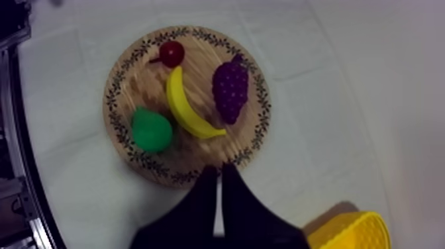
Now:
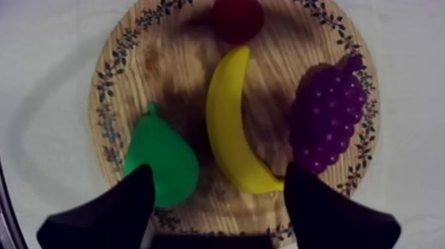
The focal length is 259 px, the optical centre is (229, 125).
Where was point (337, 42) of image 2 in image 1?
[227, 52]
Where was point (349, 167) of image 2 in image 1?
[258, 114]
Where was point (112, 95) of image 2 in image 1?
[116, 106]
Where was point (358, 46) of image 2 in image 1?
[239, 50]
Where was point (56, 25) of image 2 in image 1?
[73, 77]
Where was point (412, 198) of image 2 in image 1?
[320, 128]
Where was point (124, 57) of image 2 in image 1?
[119, 85]
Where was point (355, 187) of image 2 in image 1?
[267, 124]
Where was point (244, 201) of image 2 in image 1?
[203, 149]
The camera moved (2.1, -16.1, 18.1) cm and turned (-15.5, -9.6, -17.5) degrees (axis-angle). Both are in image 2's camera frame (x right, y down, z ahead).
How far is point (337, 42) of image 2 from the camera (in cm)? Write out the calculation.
Match in image 1: (227, 52)
Lens distortion: too large to triangulate
Depth by eye ≈ 24.2 cm
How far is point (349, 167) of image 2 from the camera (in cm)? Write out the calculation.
Match in image 1: (258, 114)
Lens distortion: too large to triangulate
Depth by eye ≈ 25.8 cm
